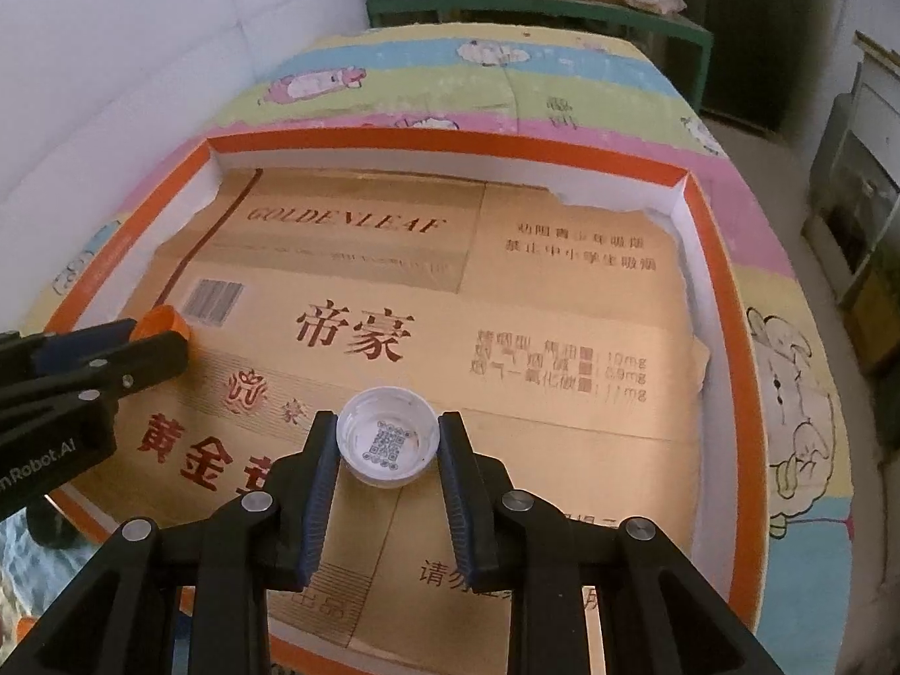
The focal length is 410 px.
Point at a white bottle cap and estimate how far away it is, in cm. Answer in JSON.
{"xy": [385, 427], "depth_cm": 12.2}
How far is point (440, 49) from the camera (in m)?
0.403
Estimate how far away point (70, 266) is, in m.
0.235
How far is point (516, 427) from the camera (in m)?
0.130
